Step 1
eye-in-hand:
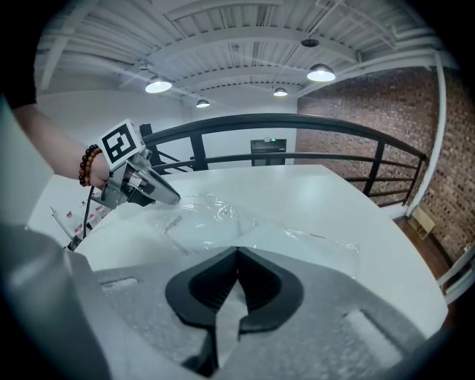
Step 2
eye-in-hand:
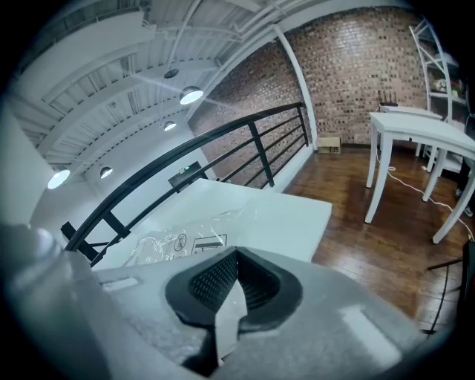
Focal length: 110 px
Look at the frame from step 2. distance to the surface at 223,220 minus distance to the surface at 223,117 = -312 centimeters.
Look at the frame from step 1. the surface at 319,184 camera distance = 29 centimeters.
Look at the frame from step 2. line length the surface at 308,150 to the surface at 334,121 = 76 centimeters.
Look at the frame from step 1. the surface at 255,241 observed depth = 17 centimeters.
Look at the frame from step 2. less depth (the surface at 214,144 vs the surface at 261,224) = The surface at 261,224.
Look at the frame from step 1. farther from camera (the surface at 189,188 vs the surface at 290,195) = The surface at 189,188.
